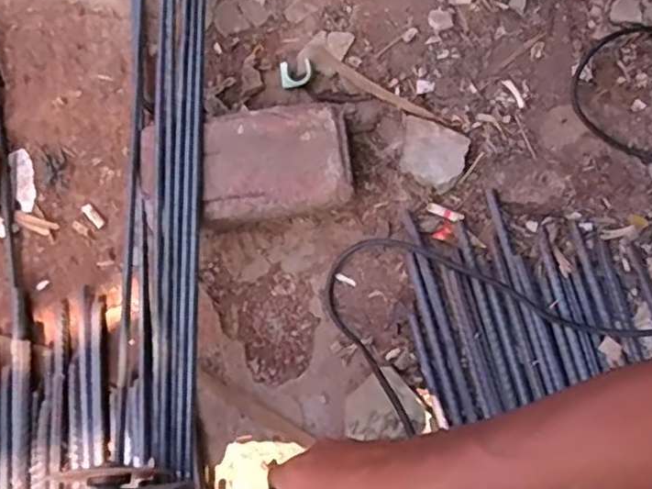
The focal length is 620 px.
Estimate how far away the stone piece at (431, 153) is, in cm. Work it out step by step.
Edges: (402, 144), (466, 166)
Actual span ≈ 6.8 cm
Span in the image = √((466 − 402)² + (166 − 144)²) = 68 px
Depth = focal length × actual span ÷ span in the image = 620 × 6.8 ÷ 68 = 62.0 cm
